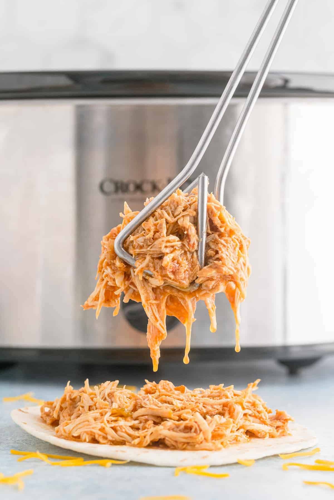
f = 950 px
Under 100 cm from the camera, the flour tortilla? Yes.
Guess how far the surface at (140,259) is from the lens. 50.5 cm, roughly.
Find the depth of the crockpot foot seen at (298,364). The crockpot foot seen at (298,364) sits about 70.7 cm away.
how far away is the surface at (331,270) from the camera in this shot It's 67.6 cm away.
